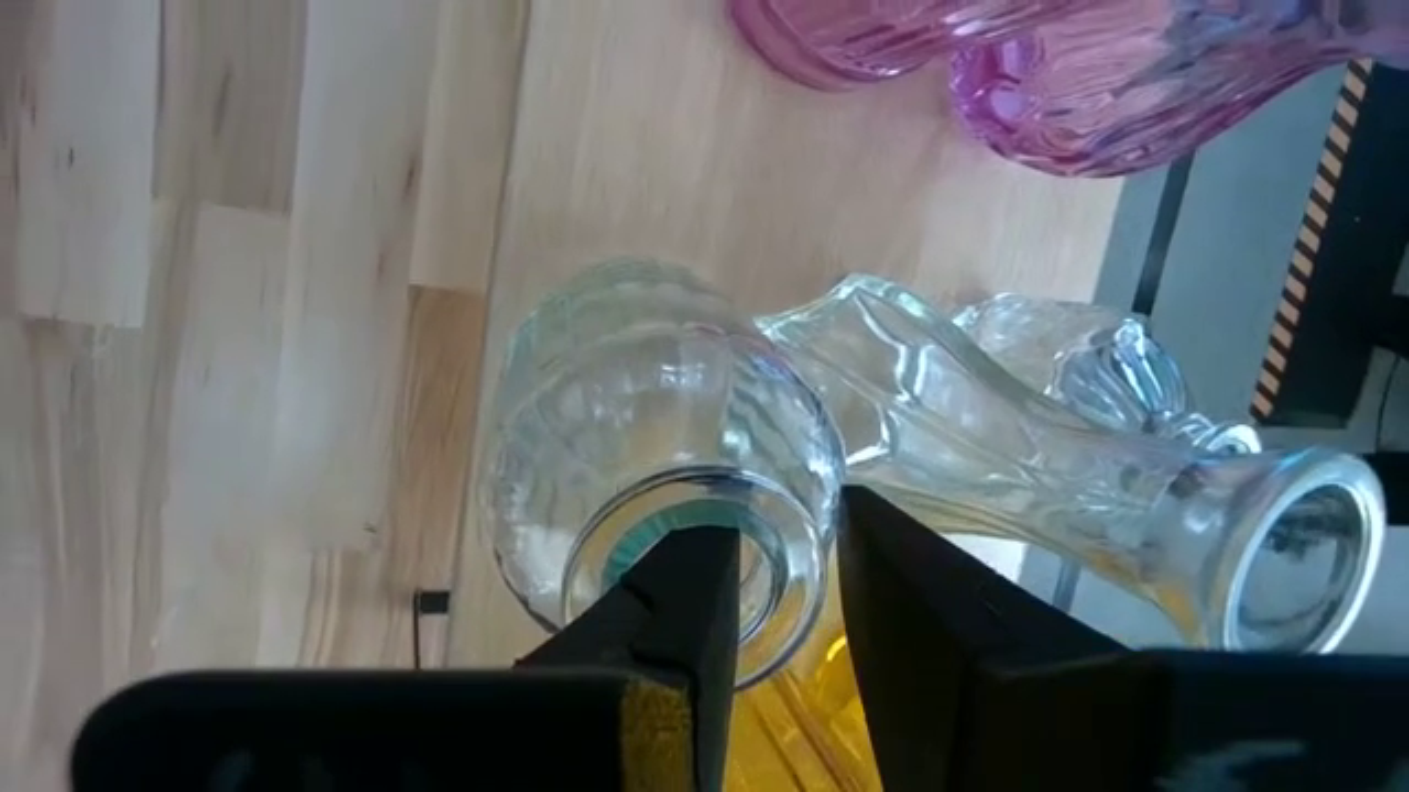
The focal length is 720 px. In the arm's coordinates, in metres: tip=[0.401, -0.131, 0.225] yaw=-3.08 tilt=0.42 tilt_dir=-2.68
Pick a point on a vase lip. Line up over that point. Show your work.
Vase lip: at (1313, 471)
Where the gripper would land: (544, 343)
Offset right in the picture: about 0.059 m
Offset up in the picture: about 0.011 m (measured in the arm's xy plane; from this camera angle, the point appears below the landing spot)
Picture right, in the arm's axes = (cos(yaw), sin(yaw)) = (cos(-3.08), sin(-3.08)) = (-0.998, -0.062)
Picture up, in the arm's axes = (-sin(yaw), cos(yaw)) = (0.062, -0.998)
Move = offset right * picture right + offset up * picture up = 0.059 * (-0.998, -0.062) + 0.011 * (0.062, -0.998) = (-0.058, -0.015) m
New position = tip + move = (0.401, -0.131) + (-0.058, -0.015) = (0.343, -0.146) m
Distance to move = sqrt((-0.058)^2 + (-0.015)^2) = 0.060 m
Lined up before moving (within 0.02 m)? 0.060 >= 0.02, so no
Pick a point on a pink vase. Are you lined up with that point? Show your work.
Pink vase: at (1093, 97)
Where the gripper would land: (544, 343)
Offset right in the picture: about 0.096 m
Offset up in the picture: about 0.075 m
Picture right, in the arm's axes = (cos(yaw), sin(yaw)) = (cos(-3.08), sin(-3.08)) = (-0.998, -0.062)
Picture up, in the arm's axes = (-sin(yaw), cos(yaw)) = (0.062, -0.998)
Move = offset right * picture right + offset up * picture up = 0.096 * (-0.998, -0.062) + 0.075 * (0.062, -0.998) = (-0.091, -0.081) m
New position = tip + move = (0.401, -0.131) + (-0.091, -0.081) = (0.310, -0.212) m
Distance to move = sqrt((-0.091)^2 + (-0.081)^2) = 0.122 m
Lined up (within 0.02 m)? 0.122 >= 0.02, so no
